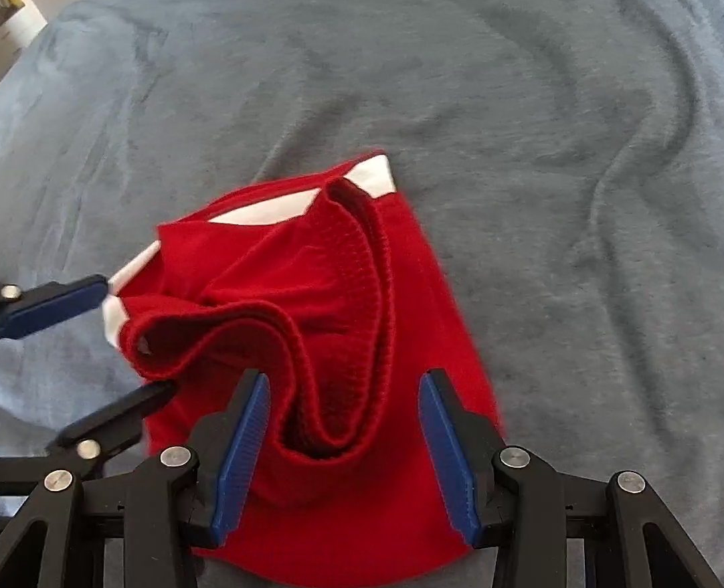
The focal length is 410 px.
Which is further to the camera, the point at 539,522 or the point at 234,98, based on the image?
the point at 234,98

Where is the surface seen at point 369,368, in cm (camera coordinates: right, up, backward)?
(0.3, -2.9, -15.6)

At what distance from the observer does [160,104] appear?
1.051 feet

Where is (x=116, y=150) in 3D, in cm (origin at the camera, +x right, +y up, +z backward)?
(-21.7, 12.4, -30.3)

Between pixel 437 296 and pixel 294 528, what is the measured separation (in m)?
0.12

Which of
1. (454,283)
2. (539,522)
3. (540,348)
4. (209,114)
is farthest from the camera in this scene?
(209,114)

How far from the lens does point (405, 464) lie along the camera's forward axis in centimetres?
15.0

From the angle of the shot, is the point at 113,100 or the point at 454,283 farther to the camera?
the point at 113,100

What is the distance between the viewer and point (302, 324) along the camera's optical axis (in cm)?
17.2

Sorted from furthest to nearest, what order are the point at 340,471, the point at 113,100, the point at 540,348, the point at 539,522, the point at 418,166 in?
1. the point at 113,100
2. the point at 418,166
3. the point at 540,348
4. the point at 340,471
5. the point at 539,522

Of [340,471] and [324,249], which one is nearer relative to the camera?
[340,471]

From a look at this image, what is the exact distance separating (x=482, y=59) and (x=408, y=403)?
24.8 centimetres

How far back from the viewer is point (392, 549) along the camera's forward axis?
0.14 m

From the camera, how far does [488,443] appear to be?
0.08m

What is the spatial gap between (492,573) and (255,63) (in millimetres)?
390

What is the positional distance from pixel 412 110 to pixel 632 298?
175 mm

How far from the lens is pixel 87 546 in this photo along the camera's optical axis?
0.06 meters

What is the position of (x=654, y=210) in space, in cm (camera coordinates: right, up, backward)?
(16.1, 4.3, -18.2)

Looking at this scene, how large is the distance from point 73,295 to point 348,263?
120 mm

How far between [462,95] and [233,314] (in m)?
0.21

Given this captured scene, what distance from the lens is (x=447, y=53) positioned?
10.65 inches

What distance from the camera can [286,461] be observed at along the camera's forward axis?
0.457 ft

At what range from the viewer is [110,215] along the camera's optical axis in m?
0.27
